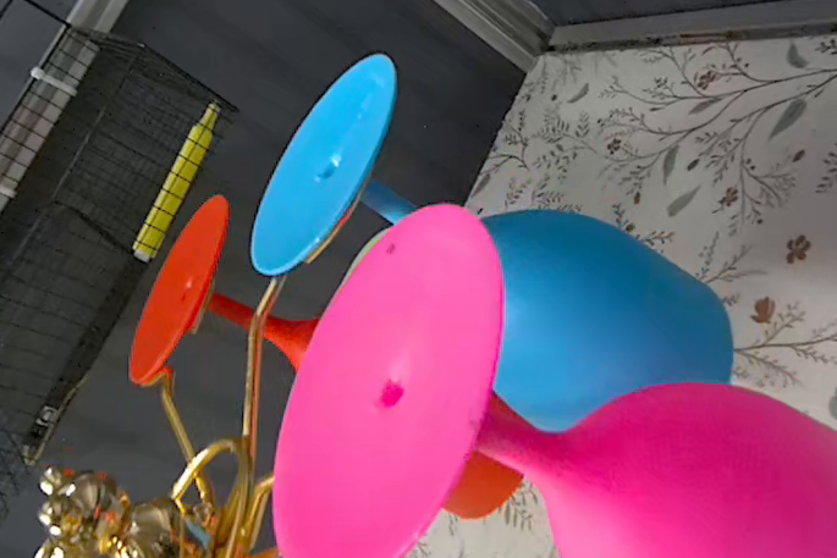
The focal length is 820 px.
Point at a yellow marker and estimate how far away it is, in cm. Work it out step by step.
Pixel: (205, 127)
Endpoints: (140, 260), (217, 104)
Size in pixels = sqrt((217 - 140)^2 + (260 - 104)^2) = 174 px
Real size: about 12.0 cm
Depth = focal length * real size / size in pixels = 820 * 12.0 / 174 = 56.6 cm
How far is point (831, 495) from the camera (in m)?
0.200
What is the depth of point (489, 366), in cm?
14.2
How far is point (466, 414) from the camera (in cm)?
14.4
